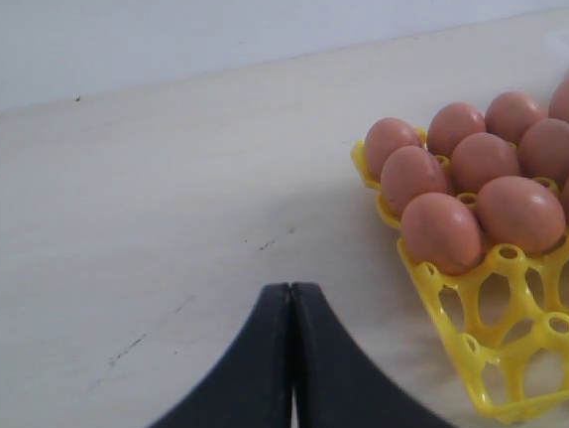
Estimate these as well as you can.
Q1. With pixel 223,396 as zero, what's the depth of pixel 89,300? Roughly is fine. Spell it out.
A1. Two hundred eighty-four millimetres.

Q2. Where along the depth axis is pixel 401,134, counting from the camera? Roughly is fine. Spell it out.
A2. Three hundred thirty-five millimetres.

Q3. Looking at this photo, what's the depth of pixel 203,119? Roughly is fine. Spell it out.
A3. Five hundred fifty-five millimetres.

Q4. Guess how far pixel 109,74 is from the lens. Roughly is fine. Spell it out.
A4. Six hundred forty-four millimetres.

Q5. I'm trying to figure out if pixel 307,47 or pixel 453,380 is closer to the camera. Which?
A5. Pixel 453,380.

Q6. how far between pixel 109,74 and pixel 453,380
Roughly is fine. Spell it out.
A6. Five hundred sixty-four millimetres.

